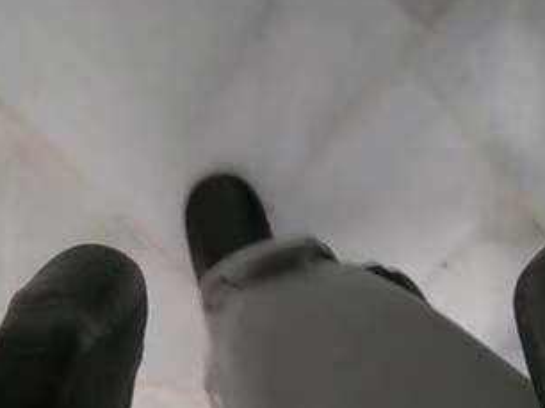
distance the spot at (508, 24) and the spot at (273, 56)
1) 4.0 inches
2) 2.1 inches
3) 14.7 inches
4) 7.6 inches

4) 7.6 inches

distance the spot at (300, 157) and the spot at (325, 18)
1) 2.4 inches
2) 1.3 inches
3) 0.7 inches
4) 4.4 inches

4) 4.4 inches

distance the spot at (25, 107) and the spot at (342, 141)
1) 16.1 inches
2) 4.1 inches
3) 10.2 inches
4) 6.4 inches

3) 10.2 inches

What's the z-distance of the spot at (357, 38) from the camera?
1) 23.0 inches
2) 5.6 inches
3) 46.8 inches
4) 11.4 inches

1) 23.0 inches

Taking 10 inches as the threshold, is the spot at (25, 107) beyond it from the camera?
1) No
2) Yes

2) Yes

